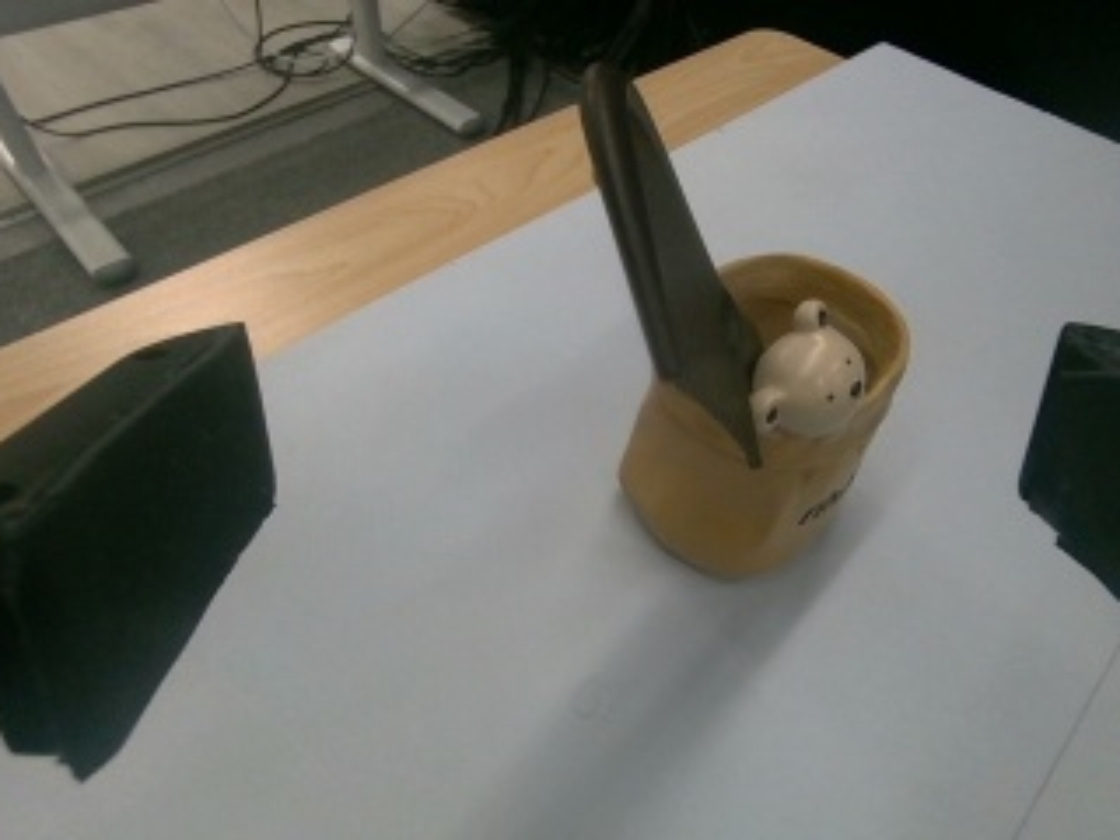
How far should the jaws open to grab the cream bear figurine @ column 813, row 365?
1.0 in or so.
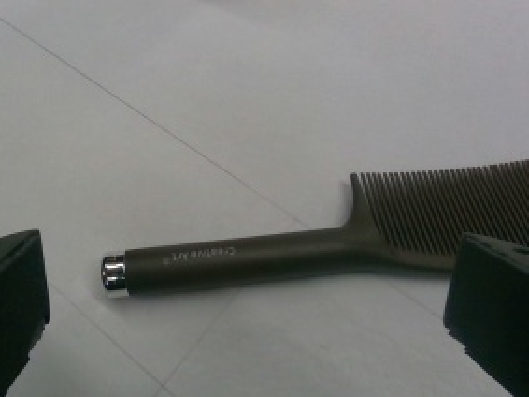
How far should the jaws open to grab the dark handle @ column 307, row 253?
0.7 in or so.
